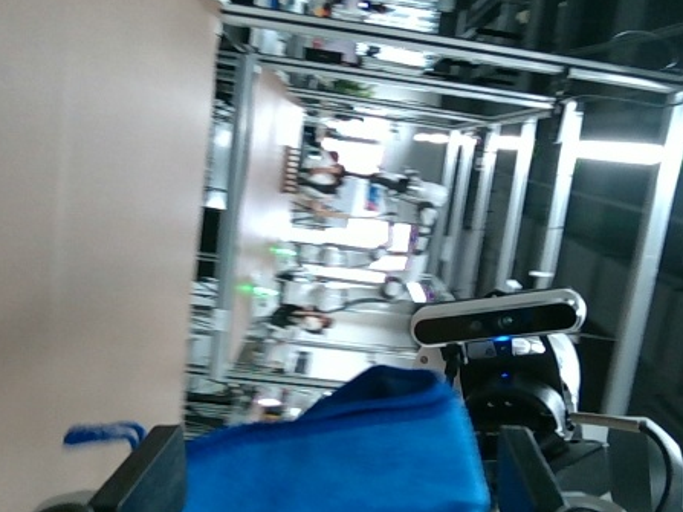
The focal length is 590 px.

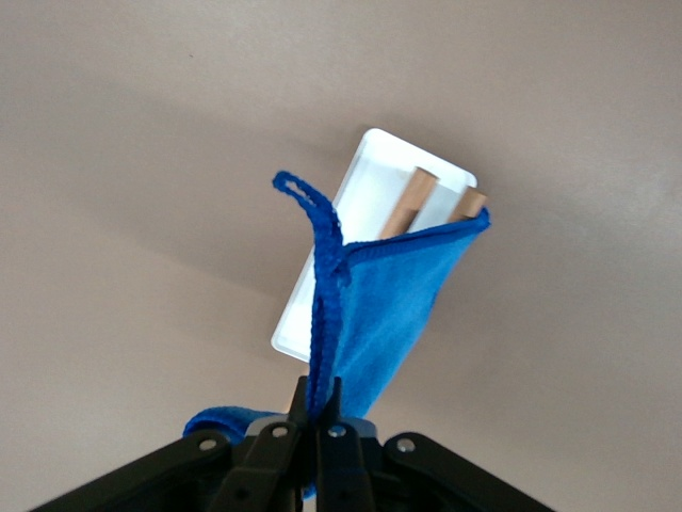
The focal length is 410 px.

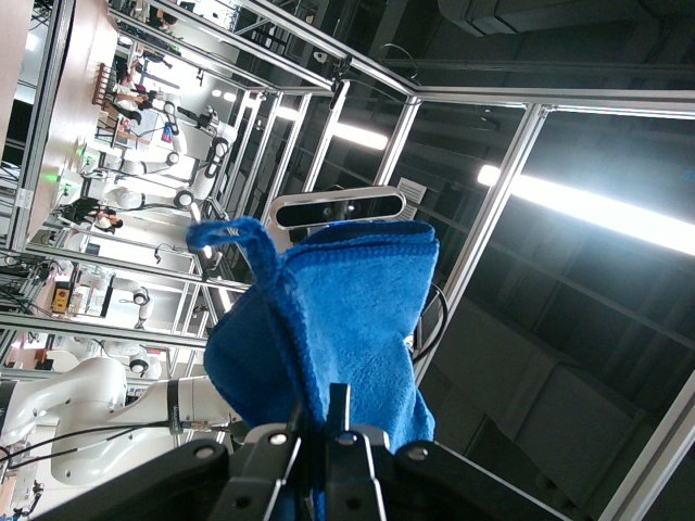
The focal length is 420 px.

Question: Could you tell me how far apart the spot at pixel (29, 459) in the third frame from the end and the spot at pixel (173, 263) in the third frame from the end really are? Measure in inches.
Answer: 24.5 inches.

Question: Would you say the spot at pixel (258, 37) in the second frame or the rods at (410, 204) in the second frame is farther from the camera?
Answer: The spot at pixel (258, 37) in the second frame.

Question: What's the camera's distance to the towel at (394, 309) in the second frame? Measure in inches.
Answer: 9.3 inches.

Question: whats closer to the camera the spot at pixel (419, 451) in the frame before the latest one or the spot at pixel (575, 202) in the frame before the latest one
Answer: The spot at pixel (419, 451) in the frame before the latest one.

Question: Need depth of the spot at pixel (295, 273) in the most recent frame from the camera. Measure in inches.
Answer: 5.5 inches.

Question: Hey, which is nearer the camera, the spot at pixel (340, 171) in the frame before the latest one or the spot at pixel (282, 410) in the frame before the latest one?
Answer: The spot at pixel (340, 171) in the frame before the latest one.

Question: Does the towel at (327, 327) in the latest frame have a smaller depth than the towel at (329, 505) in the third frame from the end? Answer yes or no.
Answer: Yes.

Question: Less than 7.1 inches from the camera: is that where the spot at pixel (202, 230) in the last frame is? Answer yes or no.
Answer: Yes.

